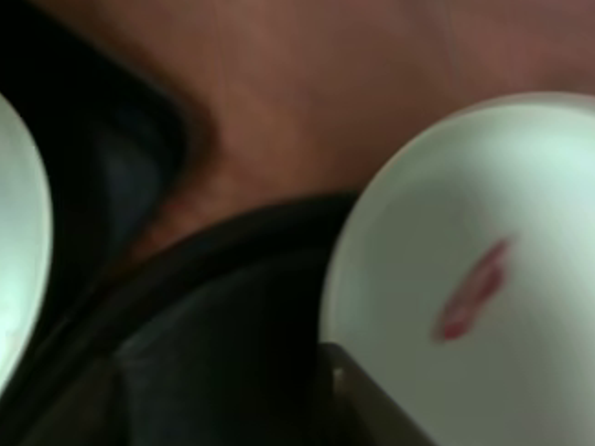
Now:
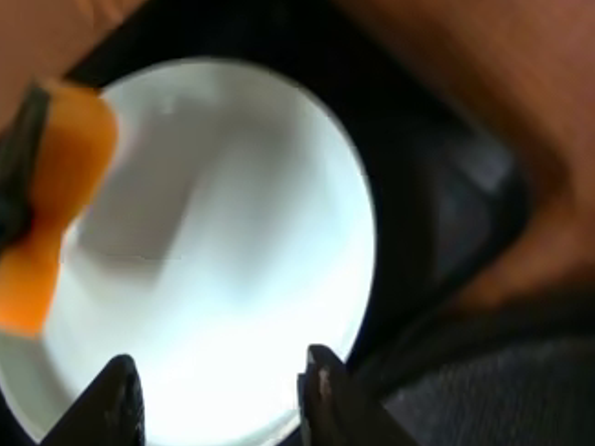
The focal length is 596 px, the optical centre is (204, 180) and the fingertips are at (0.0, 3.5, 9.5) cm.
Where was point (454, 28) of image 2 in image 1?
[96, 7]
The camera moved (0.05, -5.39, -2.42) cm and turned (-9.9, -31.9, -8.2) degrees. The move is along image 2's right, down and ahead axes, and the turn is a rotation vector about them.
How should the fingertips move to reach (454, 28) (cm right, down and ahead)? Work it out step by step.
Same point in image 1: (96, 7)
Lens distortion: small
With the camera's turn undone = (96, 7) rotated by (9.9, 31.9, 8.2) degrees = (485, -122)
Parallax in y = -122 − 28 = -150 px
Pixels from centre = -122 − 180 = -302 px
Depth = (focal length × move down − pixels from centre × move ahead) ÷ parallax = (596 × (-5.39) − (-302) × (-2.42)) ÷ (-150) = (-3212.44 − 730.84) ÷ (-150) = -3943.28 ÷ (-150) = 26.3 cm
Right of the camera = (x − centre x) × depth ÷ focal length = (454 − 204) × 26.3 ÷ 596 = 11.0 cm
Down from the camera = (y − centre y) × depth ÷ focal length = (28 − 180) × 26.3 ÷ 596 = -6.7 cm
From the fingertips = (right, down, depth) − fingertips = (11.0, -6.7, 26.3) − (0.0, 3.5, 9.5) = (11.0, -10.2, 16.8) cm
Is that point where the fingertips would close? no
